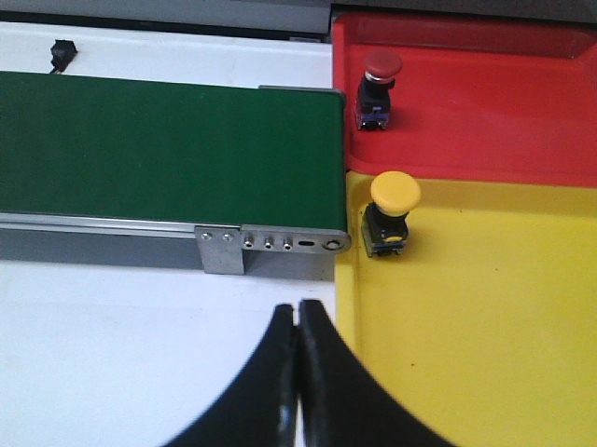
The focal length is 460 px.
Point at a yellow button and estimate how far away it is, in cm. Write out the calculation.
Pixel: (395, 190)
Endpoints: (375, 202), (416, 182)
Apparent size = √((416 - 375)² + (202 - 182)²) = 46 px
Real size ≈ 3.6 cm
Depth = focal length · real size / apparent size = 460 · 3.6 / 46 = 36.0 cm
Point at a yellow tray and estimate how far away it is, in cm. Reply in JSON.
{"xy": [473, 325], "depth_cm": 36.1}
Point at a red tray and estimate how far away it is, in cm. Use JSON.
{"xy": [494, 97], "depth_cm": 52.1}
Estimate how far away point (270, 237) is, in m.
0.331
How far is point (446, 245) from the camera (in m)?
0.404
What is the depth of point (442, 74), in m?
0.542
